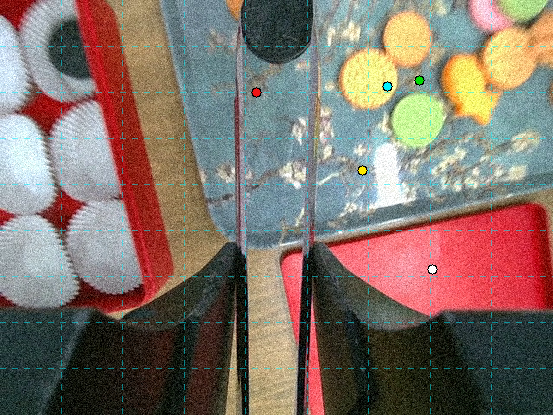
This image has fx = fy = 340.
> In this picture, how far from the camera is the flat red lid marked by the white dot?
Around 31.5 centimeters.
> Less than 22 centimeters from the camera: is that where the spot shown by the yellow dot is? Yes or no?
No.
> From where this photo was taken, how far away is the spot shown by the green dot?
It's 29.0 centimeters away.
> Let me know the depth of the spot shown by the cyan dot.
Somewhere near 28.0 centimeters.
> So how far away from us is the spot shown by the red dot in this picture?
28.8 centimeters or so.
